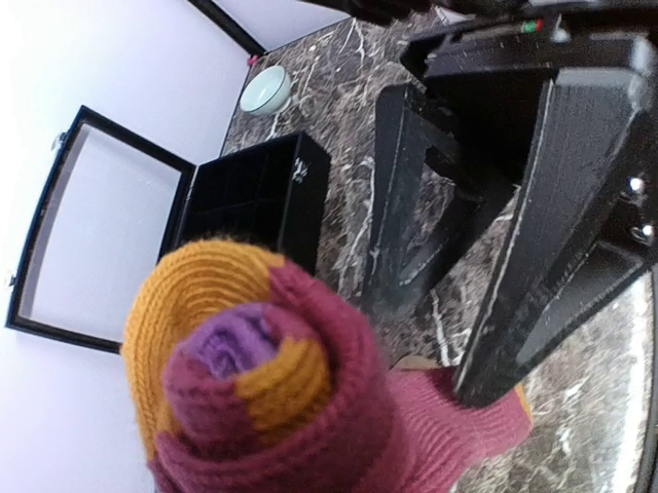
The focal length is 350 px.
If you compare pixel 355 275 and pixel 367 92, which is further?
pixel 367 92

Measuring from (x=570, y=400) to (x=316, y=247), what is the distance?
0.361 m

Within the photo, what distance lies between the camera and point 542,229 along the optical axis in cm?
6.4

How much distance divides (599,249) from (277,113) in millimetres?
647

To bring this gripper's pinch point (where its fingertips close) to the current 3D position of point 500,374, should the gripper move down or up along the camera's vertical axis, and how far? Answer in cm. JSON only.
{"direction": "up", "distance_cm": 2.3}

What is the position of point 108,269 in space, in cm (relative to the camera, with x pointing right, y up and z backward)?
(-34.5, -3.5, -50.4)

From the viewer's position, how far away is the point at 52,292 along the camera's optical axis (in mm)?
423

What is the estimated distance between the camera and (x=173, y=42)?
639 mm

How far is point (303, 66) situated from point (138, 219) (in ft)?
1.454

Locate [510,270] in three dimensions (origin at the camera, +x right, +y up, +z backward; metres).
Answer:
(0.042, -0.005, -0.070)

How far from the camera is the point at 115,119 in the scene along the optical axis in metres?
0.535

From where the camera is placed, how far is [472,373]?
0.253 ft

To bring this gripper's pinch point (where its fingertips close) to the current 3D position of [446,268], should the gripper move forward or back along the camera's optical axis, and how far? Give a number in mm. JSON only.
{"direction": "forward", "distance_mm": 39}

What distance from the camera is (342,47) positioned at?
612 mm

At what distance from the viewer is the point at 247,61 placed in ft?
2.756

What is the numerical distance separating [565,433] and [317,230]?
389 millimetres

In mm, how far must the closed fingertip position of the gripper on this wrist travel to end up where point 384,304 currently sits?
50

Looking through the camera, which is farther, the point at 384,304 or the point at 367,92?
the point at 367,92

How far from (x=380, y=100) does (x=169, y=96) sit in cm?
66.7

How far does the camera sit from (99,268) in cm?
49.0

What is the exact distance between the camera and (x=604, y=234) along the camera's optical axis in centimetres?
8.1

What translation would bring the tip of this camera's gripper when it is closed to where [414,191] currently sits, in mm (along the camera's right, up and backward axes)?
(29, 73, -23)

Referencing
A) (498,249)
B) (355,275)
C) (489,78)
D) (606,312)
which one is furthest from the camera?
(355,275)

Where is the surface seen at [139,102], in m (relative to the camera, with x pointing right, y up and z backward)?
(-0.347, 0.279, -0.577)

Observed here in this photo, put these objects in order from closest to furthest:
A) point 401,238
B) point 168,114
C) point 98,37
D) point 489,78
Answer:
point 489,78, point 401,238, point 98,37, point 168,114

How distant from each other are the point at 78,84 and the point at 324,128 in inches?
17.54
